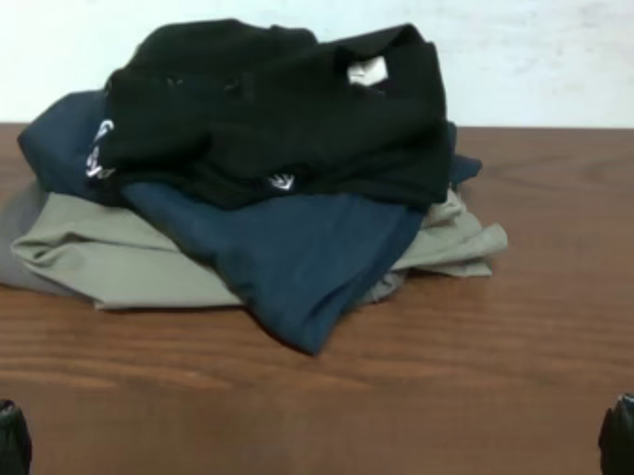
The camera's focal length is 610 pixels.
Relative to the end effector, the small white care label seen at (364,73) falls on the right.
The fingertips would come level with the small white care label seen at (364,73) after a forward move of 13.9 in.
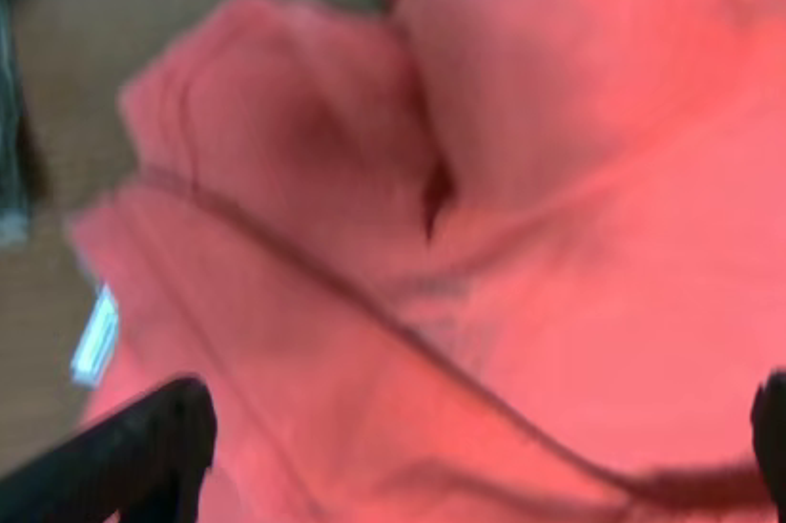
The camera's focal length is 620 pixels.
Relative to the end effector, the red cloth seen at (741,203) falls on the right.
The fingertips would come level with the small white care label seen at (96,344) after a forward move of 4.0 in.
